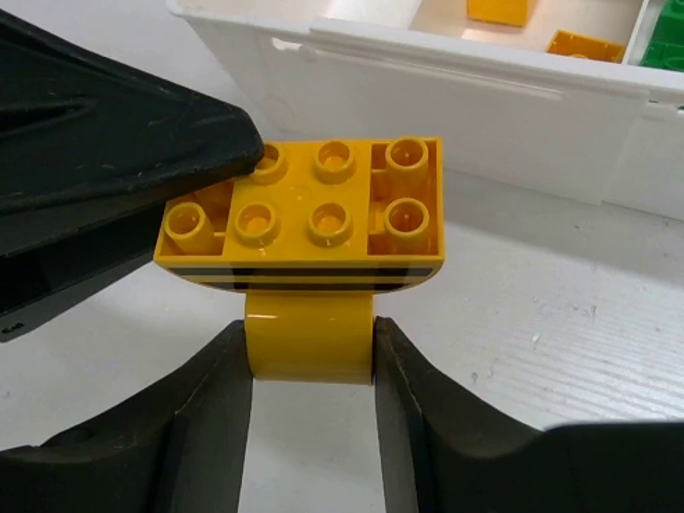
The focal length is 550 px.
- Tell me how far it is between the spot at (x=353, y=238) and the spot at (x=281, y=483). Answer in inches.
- About 6.3 inches.
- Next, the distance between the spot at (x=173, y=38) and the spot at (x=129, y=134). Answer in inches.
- About 11.8 inches.
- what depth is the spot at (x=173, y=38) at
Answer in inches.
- About 14.7 inches.
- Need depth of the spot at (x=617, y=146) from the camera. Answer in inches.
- About 7.9 inches.
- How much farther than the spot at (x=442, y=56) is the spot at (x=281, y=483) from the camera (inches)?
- About 1.7 inches.
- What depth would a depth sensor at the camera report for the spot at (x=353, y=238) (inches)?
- About 4.5 inches.
